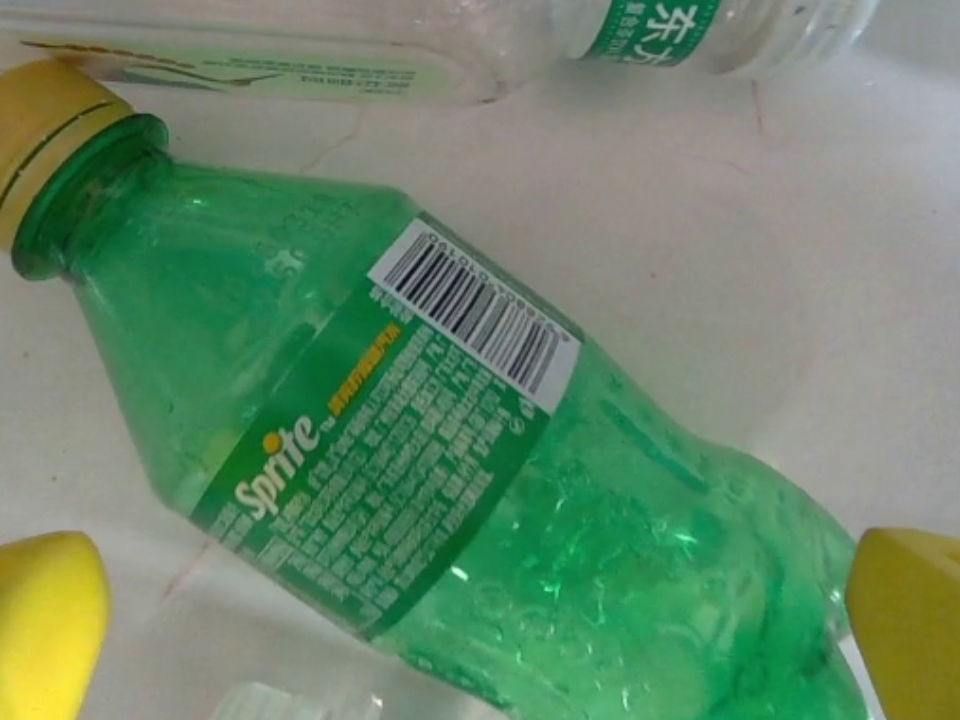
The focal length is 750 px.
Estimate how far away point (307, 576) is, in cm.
10.1
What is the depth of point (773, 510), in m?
0.108
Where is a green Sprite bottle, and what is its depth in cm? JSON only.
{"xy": [481, 484], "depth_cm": 9.5}
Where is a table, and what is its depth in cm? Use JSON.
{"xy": [917, 313], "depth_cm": 16.3}
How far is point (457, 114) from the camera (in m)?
0.154
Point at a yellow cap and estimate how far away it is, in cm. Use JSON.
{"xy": [16, 143], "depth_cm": 10.6}
